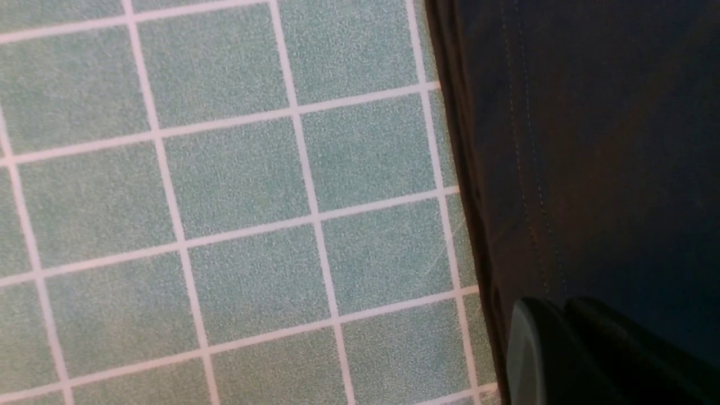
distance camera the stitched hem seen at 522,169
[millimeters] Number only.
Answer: 191
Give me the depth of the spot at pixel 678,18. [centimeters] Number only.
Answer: 19.1
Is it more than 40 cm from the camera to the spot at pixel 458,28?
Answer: no
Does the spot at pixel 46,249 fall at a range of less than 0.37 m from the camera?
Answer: yes
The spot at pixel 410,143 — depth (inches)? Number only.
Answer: 7.4
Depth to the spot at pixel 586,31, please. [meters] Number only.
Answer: 0.189
